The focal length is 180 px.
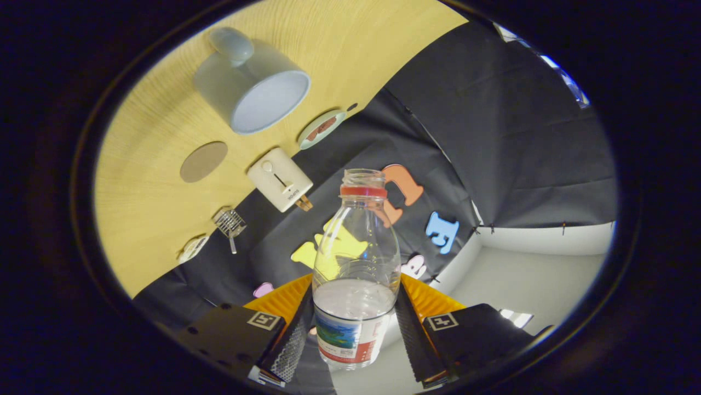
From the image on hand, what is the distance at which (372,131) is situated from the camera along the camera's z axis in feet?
2.833

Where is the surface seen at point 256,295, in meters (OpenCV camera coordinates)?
(-0.544, 0.573, 0.754)

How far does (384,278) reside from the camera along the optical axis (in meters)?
0.097

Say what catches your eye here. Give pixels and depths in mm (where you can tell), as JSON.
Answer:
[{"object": "coaster", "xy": [204, 162]}, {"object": "metal strainer", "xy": [230, 224], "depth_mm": 479}, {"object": "cup", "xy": [253, 83]}, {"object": "white box", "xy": [280, 179], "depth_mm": 405}, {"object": "bottle", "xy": [355, 263], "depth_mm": 97}]

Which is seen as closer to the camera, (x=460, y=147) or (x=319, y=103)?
(x=319, y=103)

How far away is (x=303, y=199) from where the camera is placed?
0.509 m

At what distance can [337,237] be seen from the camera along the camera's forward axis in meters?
0.104

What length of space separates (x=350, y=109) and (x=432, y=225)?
965 millimetres

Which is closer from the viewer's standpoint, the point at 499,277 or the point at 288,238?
the point at 288,238

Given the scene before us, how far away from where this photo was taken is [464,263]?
1.494 meters

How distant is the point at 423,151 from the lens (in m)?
1.001

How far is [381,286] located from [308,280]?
5.7 centimetres

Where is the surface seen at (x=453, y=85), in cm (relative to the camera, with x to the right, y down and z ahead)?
(46.1, -64.1, 56.0)

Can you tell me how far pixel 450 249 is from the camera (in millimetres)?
1261

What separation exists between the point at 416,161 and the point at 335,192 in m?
0.532

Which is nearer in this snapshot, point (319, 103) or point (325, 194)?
point (319, 103)

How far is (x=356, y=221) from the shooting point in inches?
4.12

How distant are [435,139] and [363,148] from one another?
0.480 metres
